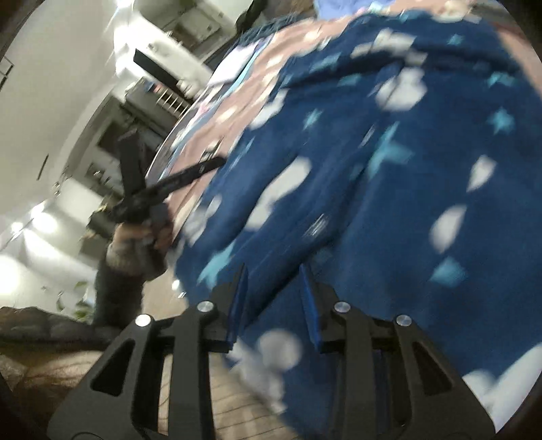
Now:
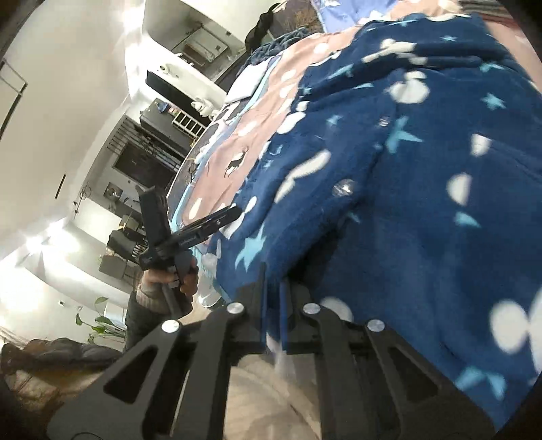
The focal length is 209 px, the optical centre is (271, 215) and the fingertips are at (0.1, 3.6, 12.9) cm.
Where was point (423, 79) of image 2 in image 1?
[418, 82]
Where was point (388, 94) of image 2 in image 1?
[375, 95]
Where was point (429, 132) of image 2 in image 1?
[419, 150]
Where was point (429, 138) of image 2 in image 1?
[418, 158]
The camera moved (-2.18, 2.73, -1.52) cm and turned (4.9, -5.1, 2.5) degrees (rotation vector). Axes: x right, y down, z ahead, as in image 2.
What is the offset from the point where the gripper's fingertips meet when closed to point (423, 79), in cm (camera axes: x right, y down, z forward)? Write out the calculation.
Same point in image 1: (418, 82)
Lens distortion: too large to triangulate
Depth ≈ 15.3 cm
Right of the camera ≈ 17.9 cm
Down from the camera ≈ -15.9 cm
From the fingertips = (right, down, depth) - fingertips = (17.9, -15.9, 15.3) - (0.1, 3.6, 12.9) = (17.8, -19.5, 2.4) cm
Would closing now pinch that exact spot? no
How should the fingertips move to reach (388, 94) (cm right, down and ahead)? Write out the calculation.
Same point in image 1: (375, 95)
Lens distortion: too large to triangulate
Depth ≈ 18.7 cm
Right of the camera ≈ 13.9 cm
Down from the camera ≈ -14.4 cm
From the fingertips = (right, down, depth) - fingertips = (13.9, -14.4, 18.7) - (0.1, 3.6, 12.9) = (13.8, -18.0, 5.8) cm
Would closing now pinch that exact spot? no
